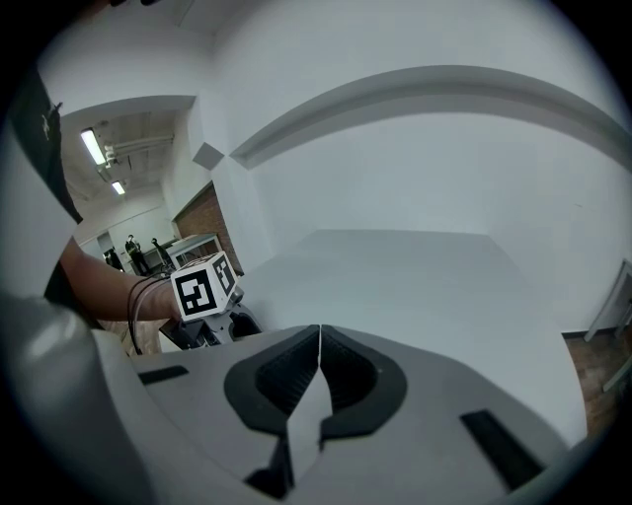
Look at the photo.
If I'm looking through this camera, how far away is the spot at pixel <234, 211>?
125cm
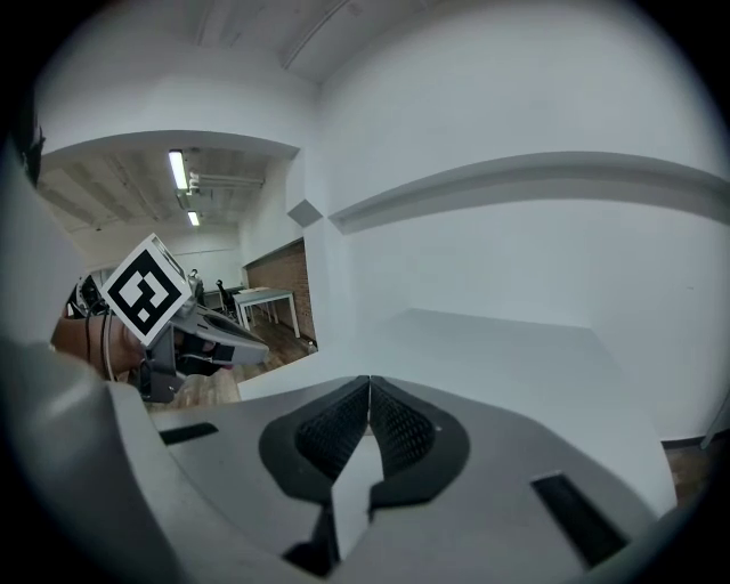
If I'm looking through this camera, how far away is the spot at pixel <275, 281>?
312cm
